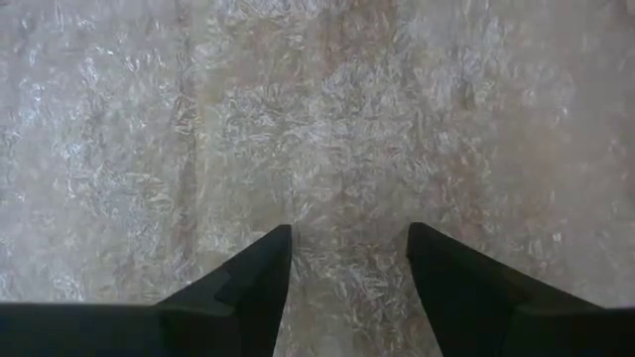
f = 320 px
### Work out whether, in its camera frame, the gripper shifts up or down to point straight at the flat sheet near (337,118).
1) down 2) up
2

### What's the forward offset of the flat sheet near (337,118) from the fingertips along the tool axis?
1) 1.1 inches 2) 0.3 inches 3) 0.2 inches 4) 0.6 inches
1

